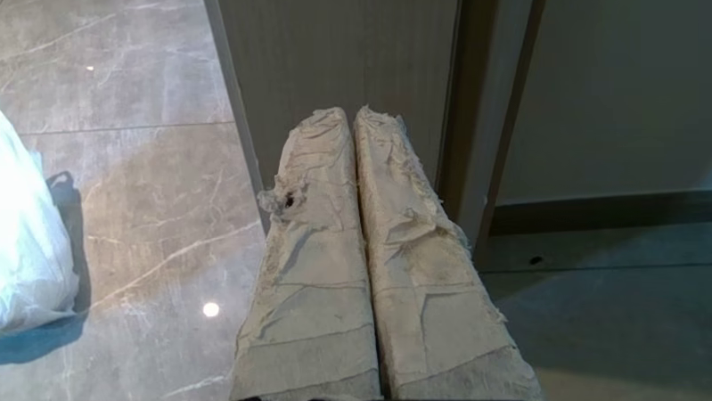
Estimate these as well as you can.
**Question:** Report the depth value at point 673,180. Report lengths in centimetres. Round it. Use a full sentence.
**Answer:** The z-distance from the camera to point 673,180 is 91 cm.

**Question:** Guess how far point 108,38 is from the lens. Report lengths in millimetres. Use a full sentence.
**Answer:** Seen from the camera, point 108,38 lies at a depth of 1291 mm.

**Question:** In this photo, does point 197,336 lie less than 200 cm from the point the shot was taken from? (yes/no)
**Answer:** Yes

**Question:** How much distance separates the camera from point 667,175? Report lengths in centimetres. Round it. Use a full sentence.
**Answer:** The distance from the camera to point 667,175 is 90 cm.

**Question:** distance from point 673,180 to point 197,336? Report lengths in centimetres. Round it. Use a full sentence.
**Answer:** Measured in 3D, the distance from point 673,180 to point 197,336 is 75 cm.

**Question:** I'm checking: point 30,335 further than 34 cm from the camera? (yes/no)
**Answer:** Yes

